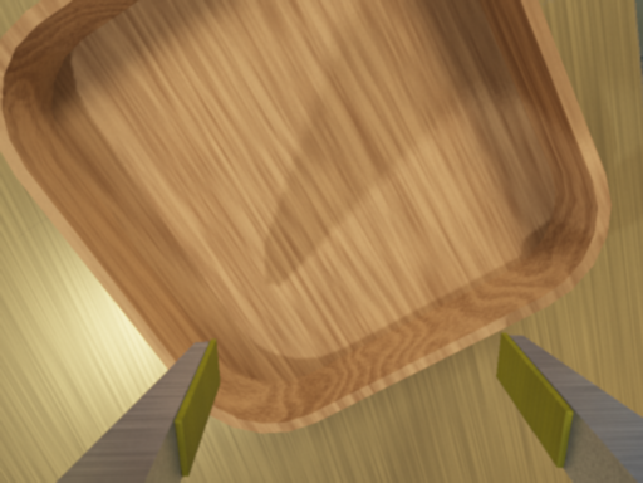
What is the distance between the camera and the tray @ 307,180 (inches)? Approximately 5.2 inches.
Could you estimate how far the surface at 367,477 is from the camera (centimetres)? 16.7 centimetres.
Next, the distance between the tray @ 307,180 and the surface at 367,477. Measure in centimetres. 11.4 centimetres
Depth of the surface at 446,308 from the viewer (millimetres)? Somewhere near 140 millimetres.
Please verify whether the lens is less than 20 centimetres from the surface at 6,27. Yes
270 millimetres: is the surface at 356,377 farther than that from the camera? No
